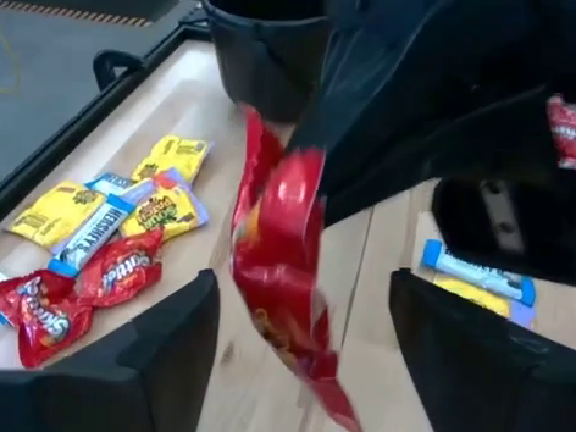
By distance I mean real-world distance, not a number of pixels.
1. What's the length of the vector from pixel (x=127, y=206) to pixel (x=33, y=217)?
~9.5 cm
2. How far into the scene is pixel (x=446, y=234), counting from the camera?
~18.1 cm
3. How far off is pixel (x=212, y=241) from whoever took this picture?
~37.9 cm
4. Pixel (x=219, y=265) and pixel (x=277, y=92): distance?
~21.6 cm
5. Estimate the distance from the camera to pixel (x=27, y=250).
~36.5 cm
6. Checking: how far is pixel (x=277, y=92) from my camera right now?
~45.4 cm
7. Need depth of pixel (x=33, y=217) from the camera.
~38.3 cm
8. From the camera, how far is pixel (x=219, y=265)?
~36.0 cm
